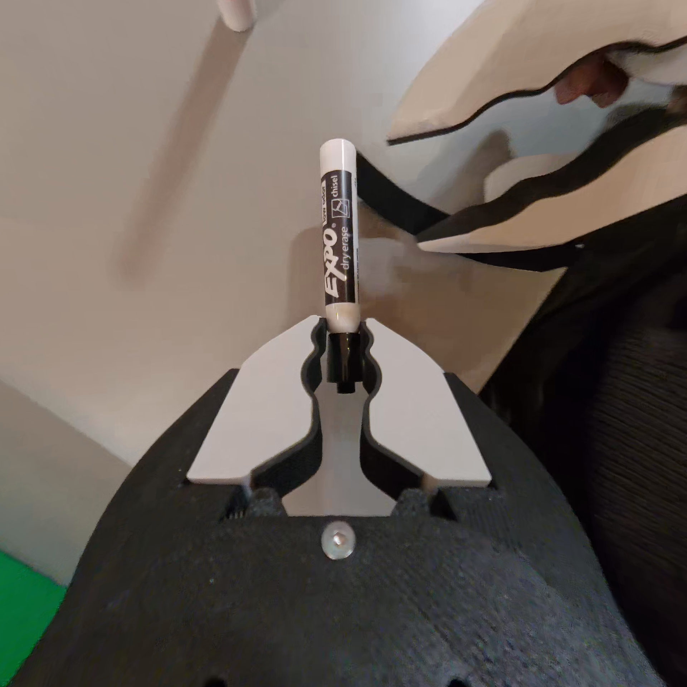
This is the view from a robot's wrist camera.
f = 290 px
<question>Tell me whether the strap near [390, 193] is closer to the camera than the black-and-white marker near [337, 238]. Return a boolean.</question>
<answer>False</answer>
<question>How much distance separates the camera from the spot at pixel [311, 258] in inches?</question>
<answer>7.1 inches</answer>
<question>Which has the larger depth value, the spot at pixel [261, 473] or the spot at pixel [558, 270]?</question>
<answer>The spot at pixel [558, 270]</answer>
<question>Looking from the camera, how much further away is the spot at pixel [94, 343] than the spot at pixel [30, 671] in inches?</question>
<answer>5.3 inches</answer>
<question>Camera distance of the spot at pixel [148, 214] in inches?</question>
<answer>6.7 inches</answer>
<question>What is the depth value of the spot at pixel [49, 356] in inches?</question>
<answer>6.8 inches</answer>
